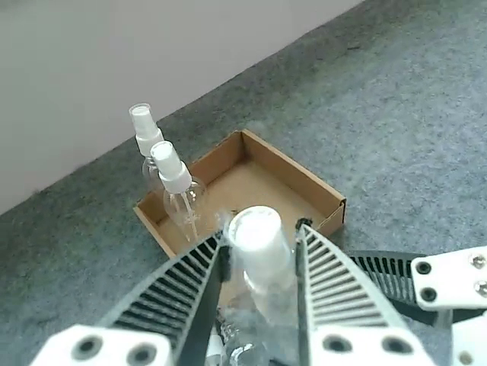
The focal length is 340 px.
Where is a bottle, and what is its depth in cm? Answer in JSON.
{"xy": [185, 192], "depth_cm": 28.6}
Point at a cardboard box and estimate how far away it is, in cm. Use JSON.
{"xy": [246, 173], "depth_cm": 40.4}
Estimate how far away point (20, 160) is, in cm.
42.5
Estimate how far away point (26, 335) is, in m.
0.33
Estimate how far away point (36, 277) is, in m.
0.38
